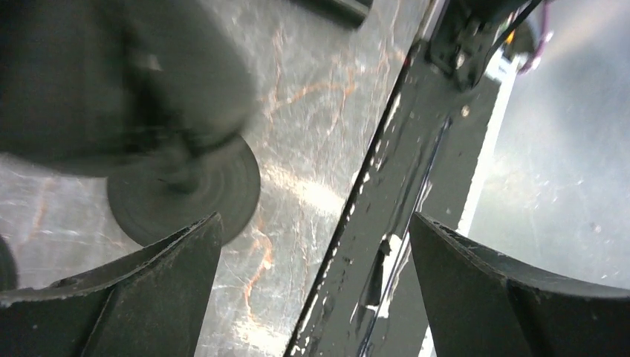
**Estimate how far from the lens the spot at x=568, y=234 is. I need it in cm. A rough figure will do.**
Looks like 37 cm.

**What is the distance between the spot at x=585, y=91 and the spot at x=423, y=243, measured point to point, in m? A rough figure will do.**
They're about 0.45 m apart.

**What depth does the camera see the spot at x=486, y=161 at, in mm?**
Looks like 346 mm.

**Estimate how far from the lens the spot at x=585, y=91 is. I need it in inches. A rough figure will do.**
Looks like 16 in.

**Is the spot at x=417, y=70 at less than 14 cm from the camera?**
no

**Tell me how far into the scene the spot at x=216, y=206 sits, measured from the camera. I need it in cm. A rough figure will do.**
Somewhere near 24 cm.

